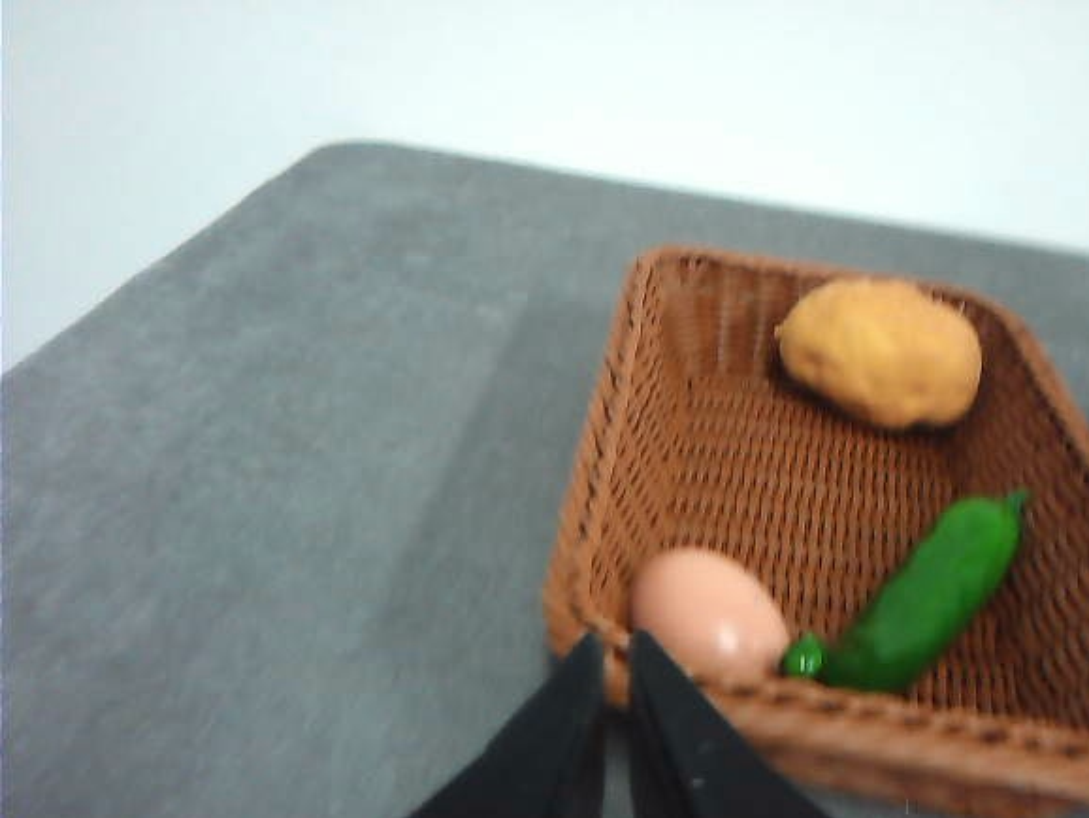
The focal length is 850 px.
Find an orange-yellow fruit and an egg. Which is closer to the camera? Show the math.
Orange-yellow fruit: at (882, 351), depth ≈ 38.5 cm
Egg: at (707, 613), depth ≈ 25.5 cm
Depths: 25.5 < 38.5
Closer to the camera: egg
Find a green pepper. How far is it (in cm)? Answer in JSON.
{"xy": [922, 592], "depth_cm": 28.7}
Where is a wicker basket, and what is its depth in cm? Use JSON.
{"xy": [620, 434], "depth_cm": 30.6}
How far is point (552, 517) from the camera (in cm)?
35.5
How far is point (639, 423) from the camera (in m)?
0.337
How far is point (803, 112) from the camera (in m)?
0.679
